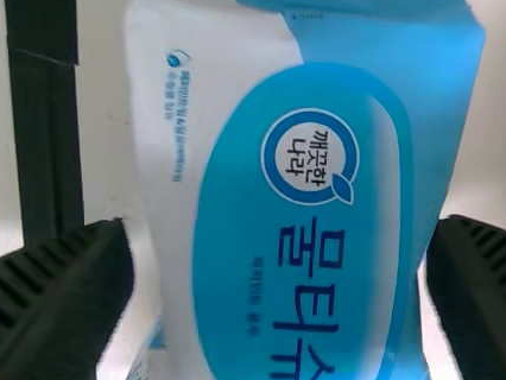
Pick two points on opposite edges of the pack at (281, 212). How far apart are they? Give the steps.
Actual size ≈ 6.1 cm
Opposite edges: (144, 200), (433, 227)
Size in the image = sqrt((433 - 144)^2 + (227 - 200)^2) = 290 px
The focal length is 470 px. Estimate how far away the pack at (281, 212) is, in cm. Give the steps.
Distance from the camera = focal length * actual size / size in the image = 470 * 6.1 / 290 = 9.9 cm
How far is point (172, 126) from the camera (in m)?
0.09
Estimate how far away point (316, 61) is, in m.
0.09
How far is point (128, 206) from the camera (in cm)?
14.8
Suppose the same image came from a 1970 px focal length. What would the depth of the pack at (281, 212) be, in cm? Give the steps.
Distance from the camera = focal length * actual size / size in the image = 1970 * 6.1 / 290 = 41.4 cm
